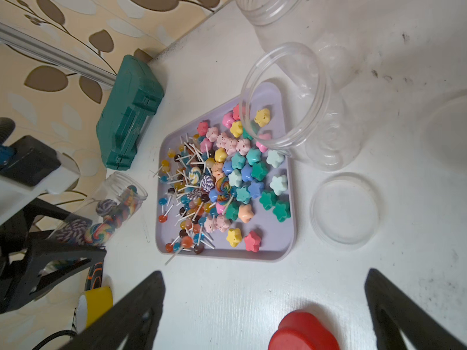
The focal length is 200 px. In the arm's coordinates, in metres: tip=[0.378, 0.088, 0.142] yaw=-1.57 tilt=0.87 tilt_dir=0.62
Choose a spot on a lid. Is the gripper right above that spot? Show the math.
Lid: pixel (343, 207)
Spot straight below the gripper: (335, 248)
Error right in the image ≈ 0.012 m
Error up in the image ≈ 0.039 m
Image right, in the arm's axes = (cos(yaw), sin(yaw)) = (cos(-1.57), sin(-1.57)) = (0.001, -1.000)
Image up, in the arm's axes = (-sin(yaw), cos(yaw)) = (1.000, 0.001)
Move = error right · image right + error up · image up = 0.012 · (0.001, -1.000) + 0.039 · (1.000, 0.001) = (0.039, -0.012) m
Goal = tip + move = (0.378, 0.088) + (0.039, -0.012) = (0.417, 0.076) m
Length of the move = √(0.039² + (-0.012)²) = 0.041 m
Lined up (within 0.02 m)? 0.041 ≥ 0.02, so no
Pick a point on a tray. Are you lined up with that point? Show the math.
Tray: pixel (277, 234)
Spot straight below the gripper: (335, 248)
Error right in the image ≈ -0.068 m
Error up in the image ≈ 0.010 m
Image right, in the arm's axes = (cos(yaw), sin(yaw)) = (cos(-1.57), sin(-1.57)) = (0.001, -1.000)
Image up, in the arm's axes = (-sin(yaw), cos(yaw)) = (1.000, 0.001)
Move = error right · image right + error up · image up = -0.068 · (0.001, -1.000) + 0.010 · (1.000, 0.001) = (0.010, 0.068) m
Goal = tip + move = (0.378, 0.088) + (0.010, 0.068) = (0.388, 0.156) m
Length of the move = √(0.010² + 0.068²) = 0.069 m
Lined up (within 0.02 m)? 0.069 ≥ 0.02, so no
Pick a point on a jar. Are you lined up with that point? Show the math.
Jar: pixel (314, 110)
Spot straight below the gripper: (335, 248)
Error right in the image ≈ 0.024 m (measured parallel to the ground, though from here the point appears left of the landing spot)
Error up in the image ≈ 0.087 m
Image right, in the arm's axes = (cos(yaw), sin(yaw)) = (cos(-1.57), sin(-1.57)) = (0.001, -1.000)
Image up, in the arm's axes = (-sin(yaw), cos(yaw)) = (1.000, 0.001)
Move = error right · image right + error up · image up = 0.024 · (0.001, -1.000) + 0.087 · (1.000, 0.001) = (0.087, -0.024) m
Goal = tip + move = (0.378, 0.088) + (0.087, -0.024) = (0.465, 0.064) m
Length of the move = √(0.087² + (-0.024)²) = 0.090 m
Lined up (within 0.02 m)? 0.090 ≥ 0.02, so no
